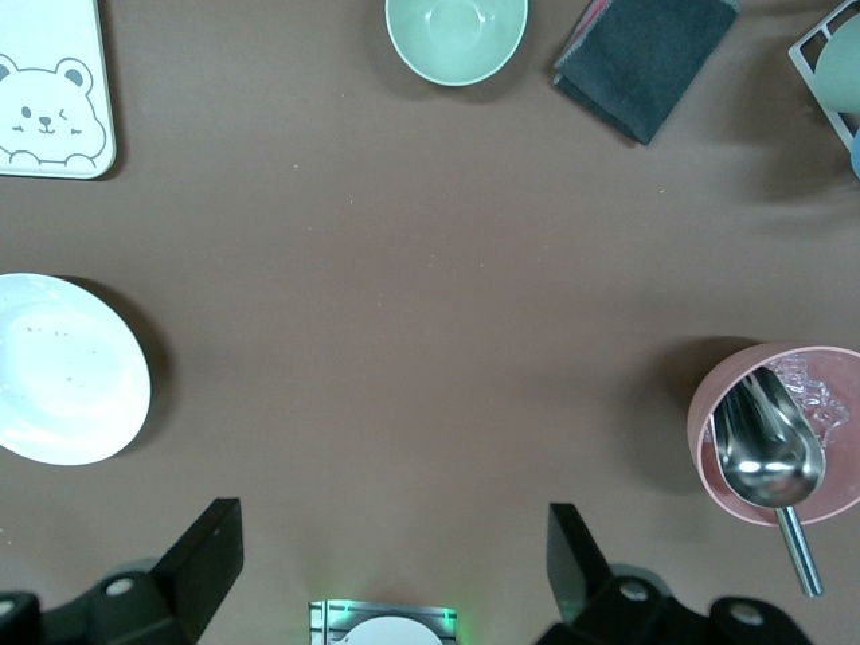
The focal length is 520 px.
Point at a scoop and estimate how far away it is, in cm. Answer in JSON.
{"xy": [769, 449], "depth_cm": 54.2}
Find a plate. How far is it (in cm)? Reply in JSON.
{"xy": [75, 390], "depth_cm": 59.7}
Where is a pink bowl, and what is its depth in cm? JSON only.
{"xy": [835, 366], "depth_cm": 53.4}
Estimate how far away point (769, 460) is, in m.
0.54
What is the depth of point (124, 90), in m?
0.51
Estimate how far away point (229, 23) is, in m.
0.49
